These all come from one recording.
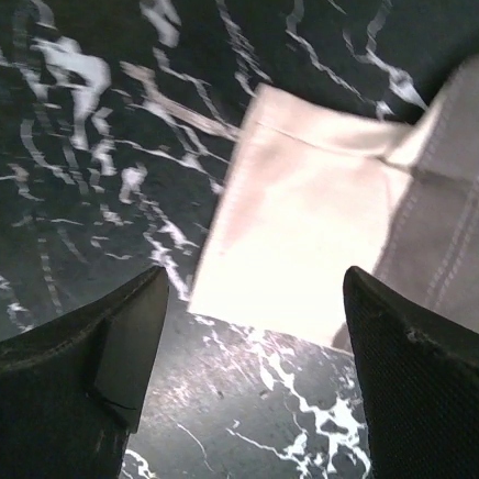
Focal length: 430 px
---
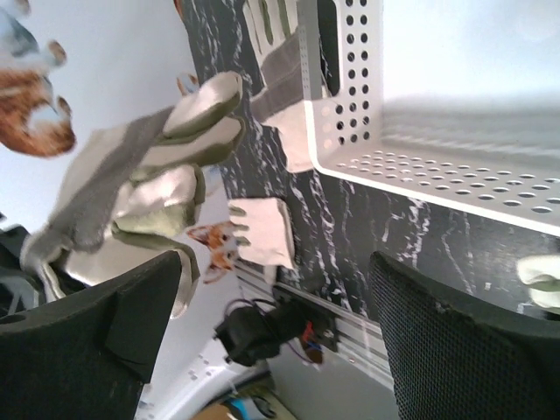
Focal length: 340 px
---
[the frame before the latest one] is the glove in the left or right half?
Right.
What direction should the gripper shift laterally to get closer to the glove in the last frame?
Left.
